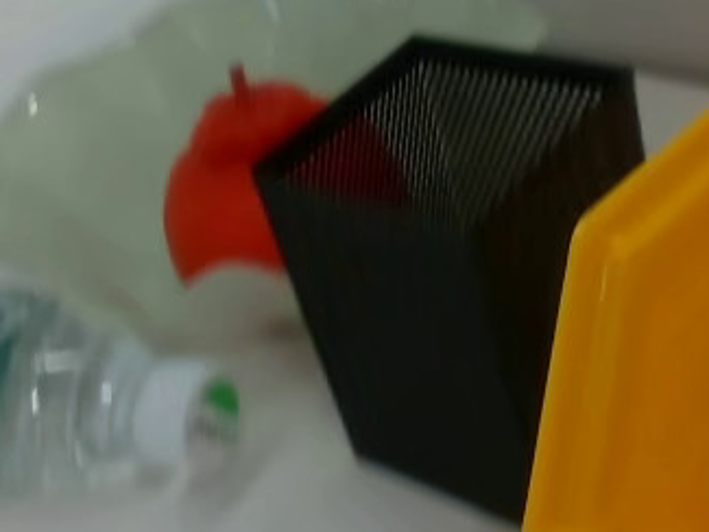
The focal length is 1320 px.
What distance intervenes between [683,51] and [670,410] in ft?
0.839

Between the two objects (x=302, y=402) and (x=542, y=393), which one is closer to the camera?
(x=542, y=393)

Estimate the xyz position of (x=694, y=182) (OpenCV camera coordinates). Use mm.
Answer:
(71, -18, 274)

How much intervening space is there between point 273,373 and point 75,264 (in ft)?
0.261

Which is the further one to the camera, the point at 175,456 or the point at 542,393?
the point at 175,456

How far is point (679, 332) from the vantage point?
280 mm

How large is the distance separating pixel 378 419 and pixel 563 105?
0.334 ft

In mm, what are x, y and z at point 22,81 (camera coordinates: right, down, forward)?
(-169, -95, 679)

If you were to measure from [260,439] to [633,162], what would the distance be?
15.4cm

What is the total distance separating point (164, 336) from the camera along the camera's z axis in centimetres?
42.8

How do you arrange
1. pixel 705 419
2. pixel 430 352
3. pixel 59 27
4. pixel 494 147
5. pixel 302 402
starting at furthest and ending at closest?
pixel 59 27
pixel 302 402
pixel 494 147
pixel 430 352
pixel 705 419

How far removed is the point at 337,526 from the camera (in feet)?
1.253

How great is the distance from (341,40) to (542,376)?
258 millimetres

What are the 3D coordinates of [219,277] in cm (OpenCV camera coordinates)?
(-4.0, 0.4, 39.4)

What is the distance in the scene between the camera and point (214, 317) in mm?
424

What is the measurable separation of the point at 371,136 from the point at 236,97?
91 mm

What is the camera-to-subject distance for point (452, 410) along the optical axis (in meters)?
0.343

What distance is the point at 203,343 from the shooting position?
0.449 metres

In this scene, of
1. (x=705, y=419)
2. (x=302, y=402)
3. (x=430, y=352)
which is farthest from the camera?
(x=302, y=402)

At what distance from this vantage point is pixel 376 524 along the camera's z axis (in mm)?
379

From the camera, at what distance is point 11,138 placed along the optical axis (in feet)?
1.658

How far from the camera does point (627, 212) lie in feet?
0.873

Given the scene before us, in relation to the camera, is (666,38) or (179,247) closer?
(179,247)
